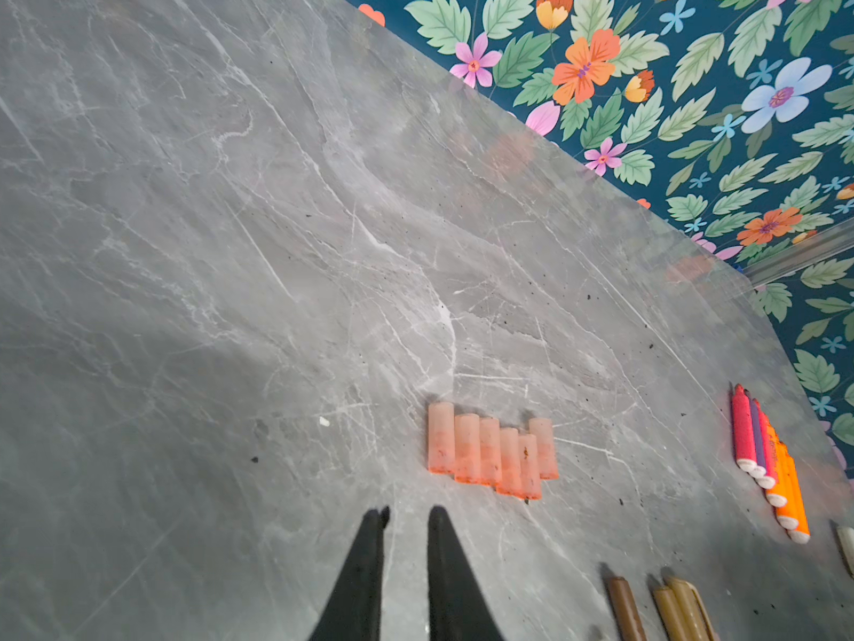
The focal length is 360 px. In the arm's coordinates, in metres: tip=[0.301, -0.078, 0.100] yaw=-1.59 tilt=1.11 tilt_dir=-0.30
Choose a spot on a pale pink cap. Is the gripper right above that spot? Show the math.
Pale pink cap: at (540, 425)
Where the gripper would land: (315, 541)
Offset right in the image ~ 0.142 m
Offset up in the image ~ 0.066 m
Image right, in the arm's axes = (cos(yaw), sin(yaw)) = (cos(-1.59), sin(-1.59)) = (-0.019, -1.000)
Image up, in the arm's axes = (-sin(yaw), cos(yaw)) = (1.000, -0.019)
Move = offset right * image right + offset up * image up = 0.142 * (-0.019, -1.000) + 0.066 * (1.000, -0.019) = (0.063, -0.143) m
Goal = tip + move = (0.301, -0.078) + (0.063, -0.143) = (0.364, -0.221) m
Length of the move = sqrt(0.063**2 + (-0.143)**2) = 0.156 m
Lined up (within 0.02 m)? 0.156 >= 0.02, so no
